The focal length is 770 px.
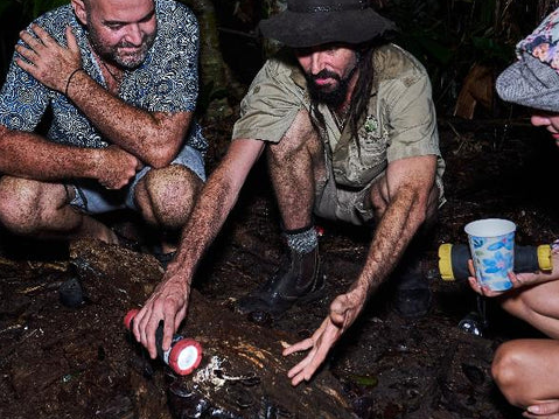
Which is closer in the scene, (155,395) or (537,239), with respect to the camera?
(155,395)

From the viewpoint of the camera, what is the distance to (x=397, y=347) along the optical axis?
324cm

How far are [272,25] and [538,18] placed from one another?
1.52 metres

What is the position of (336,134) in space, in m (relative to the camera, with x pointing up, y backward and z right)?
(0.32, -3.32, 0.24)

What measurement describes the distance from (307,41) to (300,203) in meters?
0.82

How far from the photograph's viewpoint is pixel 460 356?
125 inches

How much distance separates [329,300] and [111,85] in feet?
4.52

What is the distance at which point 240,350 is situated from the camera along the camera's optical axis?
2620 millimetres

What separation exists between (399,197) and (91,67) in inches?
58.7

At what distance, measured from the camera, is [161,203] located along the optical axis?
3.34 m

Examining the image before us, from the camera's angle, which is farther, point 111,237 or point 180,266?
point 111,237

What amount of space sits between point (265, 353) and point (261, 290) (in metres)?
0.89

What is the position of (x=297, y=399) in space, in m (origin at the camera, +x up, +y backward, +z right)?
(-0.61, -2.58, 0.05)

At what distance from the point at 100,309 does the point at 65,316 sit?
0.57 ft

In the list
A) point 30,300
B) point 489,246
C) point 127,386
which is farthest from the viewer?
point 30,300

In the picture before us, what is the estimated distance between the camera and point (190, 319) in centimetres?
271

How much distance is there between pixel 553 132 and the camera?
217cm

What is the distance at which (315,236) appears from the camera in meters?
3.47

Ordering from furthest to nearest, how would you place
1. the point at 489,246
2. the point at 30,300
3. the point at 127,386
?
1. the point at 30,300
2. the point at 127,386
3. the point at 489,246

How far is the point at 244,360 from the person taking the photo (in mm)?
2595

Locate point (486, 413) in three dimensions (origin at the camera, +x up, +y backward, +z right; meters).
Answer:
(-0.71, -2.84, 0.72)

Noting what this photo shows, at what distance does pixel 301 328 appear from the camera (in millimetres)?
3387
